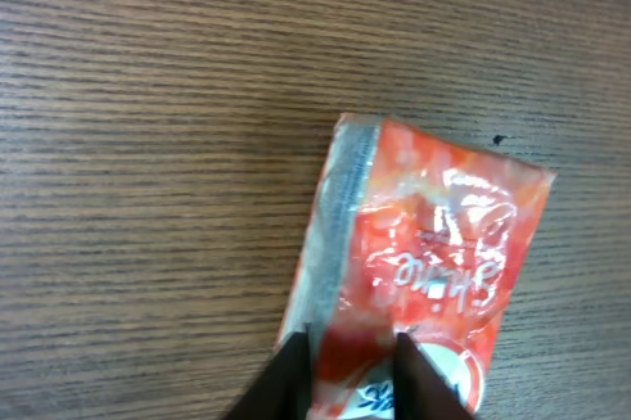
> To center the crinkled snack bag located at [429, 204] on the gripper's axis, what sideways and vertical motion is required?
right by 1.7 cm, then up by 3.4 cm
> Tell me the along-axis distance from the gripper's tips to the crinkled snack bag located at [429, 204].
0.7 cm
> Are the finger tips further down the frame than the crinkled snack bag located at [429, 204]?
yes
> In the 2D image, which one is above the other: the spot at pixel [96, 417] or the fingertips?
the fingertips
